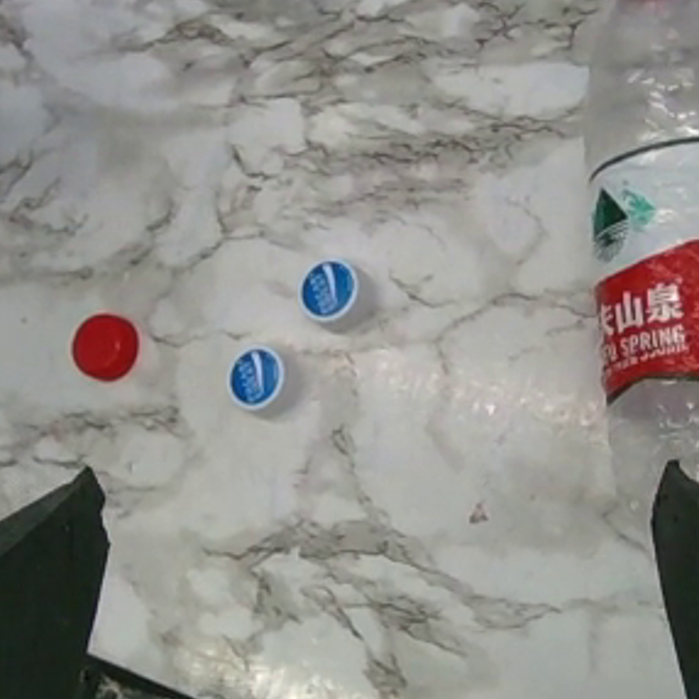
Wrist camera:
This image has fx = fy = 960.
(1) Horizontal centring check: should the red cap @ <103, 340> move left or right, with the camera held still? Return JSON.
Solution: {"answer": "right"}
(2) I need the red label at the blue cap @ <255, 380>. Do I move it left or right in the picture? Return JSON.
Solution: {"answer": "left"}
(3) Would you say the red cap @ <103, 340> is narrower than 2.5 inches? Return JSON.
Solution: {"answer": true}
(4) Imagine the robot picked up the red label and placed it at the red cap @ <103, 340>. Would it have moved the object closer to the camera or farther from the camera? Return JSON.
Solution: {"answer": "farther"}
